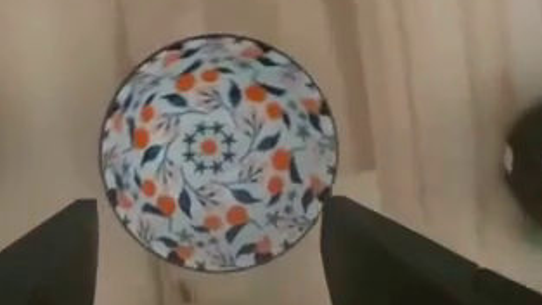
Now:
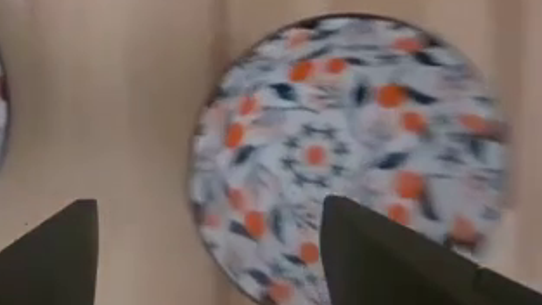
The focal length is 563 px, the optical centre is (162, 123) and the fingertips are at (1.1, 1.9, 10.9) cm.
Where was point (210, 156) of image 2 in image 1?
[119, 155]
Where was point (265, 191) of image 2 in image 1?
[172, 179]
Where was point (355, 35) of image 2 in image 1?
[213, 50]
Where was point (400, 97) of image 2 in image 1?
[262, 93]
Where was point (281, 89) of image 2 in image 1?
[172, 98]
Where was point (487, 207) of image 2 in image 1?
[328, 165]
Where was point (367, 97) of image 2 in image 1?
[240, 96]
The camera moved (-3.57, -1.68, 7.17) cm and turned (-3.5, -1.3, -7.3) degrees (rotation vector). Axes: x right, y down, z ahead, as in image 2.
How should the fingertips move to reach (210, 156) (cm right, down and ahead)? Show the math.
Match in image 1: (119, 155)
Lens distortion: small
Without the rotation = (119, 155) rotated by (3.5, 1.3, 7.3) degrees = (130, 116)
Parallax in x = 130 - 210 = -80 px
Pixels from centre = 130 - 162 = -32 px
Depth = (focal length * move right - pixels from centre * move ahead) / parallax = (563 * (-3.57) - (-32) * 7.17) / (-80) = (-2009.91 - (-229.44)) / (-80) = -1780.47 / (-80) = 22.3 cm
Right of the camera = (x - centre x) * depth / focal length = (210 - 162) * 22.3 / 563 = 1.9 cm
Down from the camera = (y - centre y) * depth / focal length = (156 - 123) * 22.3 / 563 = 1.3 cm
From the fingertips = (right, down, depth) - fingertips = (1.9, 1.3, 22.3) - (1.1, 1.9, 10.9) = (0.8, -0.6, 11.4) cm
Between the fingers? no
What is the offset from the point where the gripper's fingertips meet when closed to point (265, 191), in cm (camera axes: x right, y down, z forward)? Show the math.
Match in image 1: (172, 179)
Lens distortion: small
Without the rotation = (172, 179) rotated by (3.5, 1.3, 7.3) degrees = (180, 146)
Parallax in x = 180 - 265 = -85 px
Pixels from centre = 180 - 162 = 18 px
Depth = (focal length * move right - pixels from centre * move ahead) / parallax = (563 * (-3.57) - 18 * 7.17) / (-85) = (-2009.91 - 129.06) / (-85) = -2138.97 / (-85) = 25.2 cm
Right of the camera = (x - centre x) * depth / focal length = (265 - 162) * 25.2 / 563 = 4.6 cm
Down from the camera = (y - centre y) * depth / focal length = (191 - 123) * 25.2 / 563 = 3.0 cm
From the fingertips = (right, down, depth) - fingertips = (4.6, 3.0, 25.2) - (1.1, 1.9, 10.9) = (3.5, 1.1, 14.3) cm
Between the fingers? no
